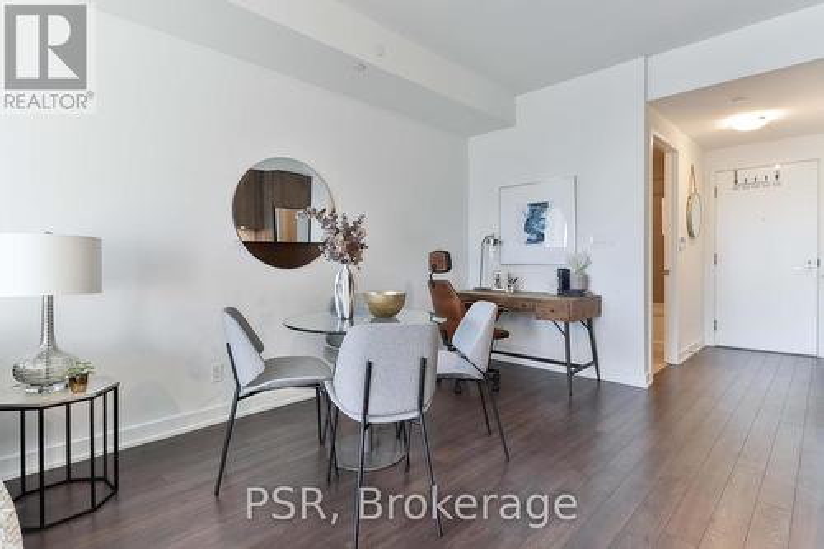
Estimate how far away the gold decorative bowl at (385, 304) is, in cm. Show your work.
Edges: (365, 301), (405, 301)
Actual span ≈ 23.9 cm
Span in the image = 405 - 365 = 40 px
Focal length ≈ 450 px
Distance = focal length · actual span / span in the image = 450 · 23.9 / 40 = 268.9 cm
